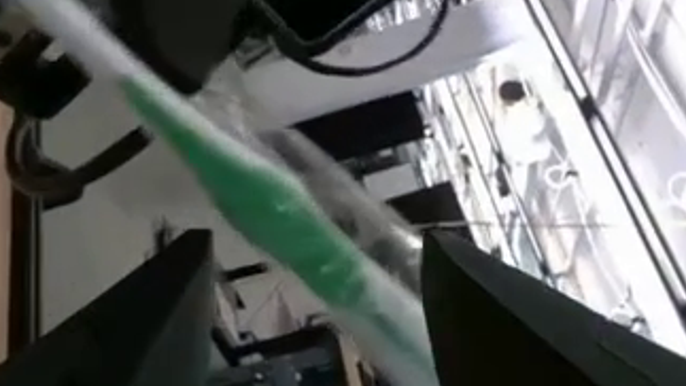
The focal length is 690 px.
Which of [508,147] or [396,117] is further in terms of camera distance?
[396,117]

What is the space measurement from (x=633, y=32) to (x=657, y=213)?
111.4cm

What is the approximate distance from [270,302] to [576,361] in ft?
13.845

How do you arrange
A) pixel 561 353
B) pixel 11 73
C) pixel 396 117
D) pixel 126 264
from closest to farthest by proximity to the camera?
pixel 561 353
pixel 11 73
pixel 126 264
pixel 396 117

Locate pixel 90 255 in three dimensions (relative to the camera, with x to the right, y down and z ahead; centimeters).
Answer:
(-100.1, 24.9, 264.6)

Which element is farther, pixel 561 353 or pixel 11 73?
pixel 11 73

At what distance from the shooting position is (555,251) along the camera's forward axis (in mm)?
5205

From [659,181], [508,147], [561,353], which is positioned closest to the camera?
[561,353]

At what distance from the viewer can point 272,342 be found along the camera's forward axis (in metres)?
3.529

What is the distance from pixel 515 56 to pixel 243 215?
18.481ft

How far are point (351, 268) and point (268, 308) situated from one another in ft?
13.639

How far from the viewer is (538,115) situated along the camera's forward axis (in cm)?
527.9

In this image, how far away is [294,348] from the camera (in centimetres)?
328.6

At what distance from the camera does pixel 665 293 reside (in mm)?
4441

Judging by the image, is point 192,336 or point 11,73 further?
point 11,73

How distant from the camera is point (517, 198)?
5.296m

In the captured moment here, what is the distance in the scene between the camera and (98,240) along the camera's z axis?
108.94 inches

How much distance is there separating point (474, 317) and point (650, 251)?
4766 mm

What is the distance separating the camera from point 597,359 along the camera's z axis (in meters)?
0.070

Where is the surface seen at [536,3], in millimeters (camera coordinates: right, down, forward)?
(1366, -1369, 5065)

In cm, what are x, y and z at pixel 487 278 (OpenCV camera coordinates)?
(1.7, 1.0, 8.9)

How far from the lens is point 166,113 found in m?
0.101

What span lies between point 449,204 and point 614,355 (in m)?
3.768
